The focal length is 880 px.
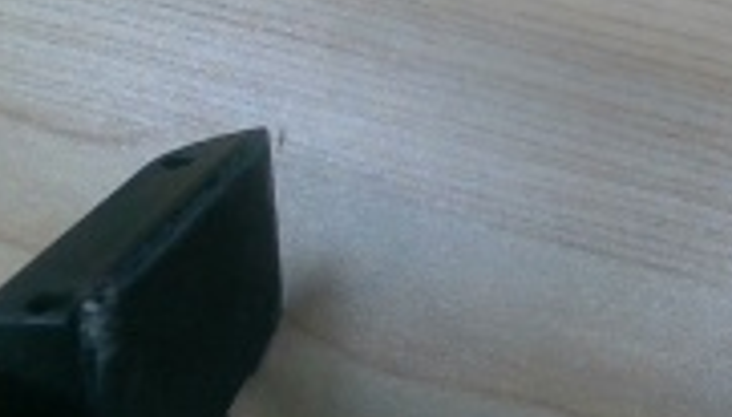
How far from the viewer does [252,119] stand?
0.119 meters

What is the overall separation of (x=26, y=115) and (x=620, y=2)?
3.17 inches

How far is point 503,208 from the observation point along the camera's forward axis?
0.352 ft

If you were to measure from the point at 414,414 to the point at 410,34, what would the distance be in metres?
0.051

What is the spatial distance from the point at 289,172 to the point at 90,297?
50 millimetres

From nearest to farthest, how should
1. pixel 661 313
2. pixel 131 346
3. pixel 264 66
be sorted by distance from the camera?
pixel 131 346
pixel 661 313
pixel 264 66

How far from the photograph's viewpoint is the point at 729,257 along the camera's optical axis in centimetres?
9.9

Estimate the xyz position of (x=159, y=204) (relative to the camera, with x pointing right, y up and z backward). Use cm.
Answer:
(-1.7, 0.1, -8.0)

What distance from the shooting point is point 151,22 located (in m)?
0.128

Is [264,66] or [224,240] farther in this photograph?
[264,66]

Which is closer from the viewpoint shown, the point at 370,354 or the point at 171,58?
the point at 370,354

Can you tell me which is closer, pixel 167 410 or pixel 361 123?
pixel 167 410

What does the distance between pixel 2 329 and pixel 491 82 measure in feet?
0.223

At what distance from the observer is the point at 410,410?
3.92 inches

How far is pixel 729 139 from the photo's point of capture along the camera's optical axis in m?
0.105

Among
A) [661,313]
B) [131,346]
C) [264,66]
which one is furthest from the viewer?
[264,66]

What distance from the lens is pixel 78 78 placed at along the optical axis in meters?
0.126

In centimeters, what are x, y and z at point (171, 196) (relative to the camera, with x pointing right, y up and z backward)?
(-1.6, 0.1, -8.1)

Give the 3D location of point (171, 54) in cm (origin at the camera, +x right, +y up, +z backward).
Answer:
(-2.6, 2.1, -12.5)

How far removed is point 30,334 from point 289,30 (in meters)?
0.068

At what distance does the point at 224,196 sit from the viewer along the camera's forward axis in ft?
0.279

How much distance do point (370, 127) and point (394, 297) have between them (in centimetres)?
2.3

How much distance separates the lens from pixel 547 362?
9.9cm
